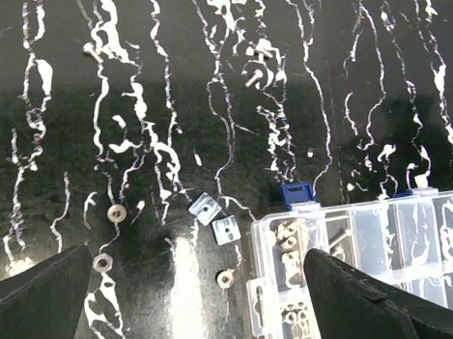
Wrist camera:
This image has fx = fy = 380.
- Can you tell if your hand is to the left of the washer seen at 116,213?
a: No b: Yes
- a
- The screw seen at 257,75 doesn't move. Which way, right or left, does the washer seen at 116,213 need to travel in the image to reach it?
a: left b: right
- b
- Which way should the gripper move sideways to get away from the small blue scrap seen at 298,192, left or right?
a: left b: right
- a
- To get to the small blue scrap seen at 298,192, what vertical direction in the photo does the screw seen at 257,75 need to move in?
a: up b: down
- b
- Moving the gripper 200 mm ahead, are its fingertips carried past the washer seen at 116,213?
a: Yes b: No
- a
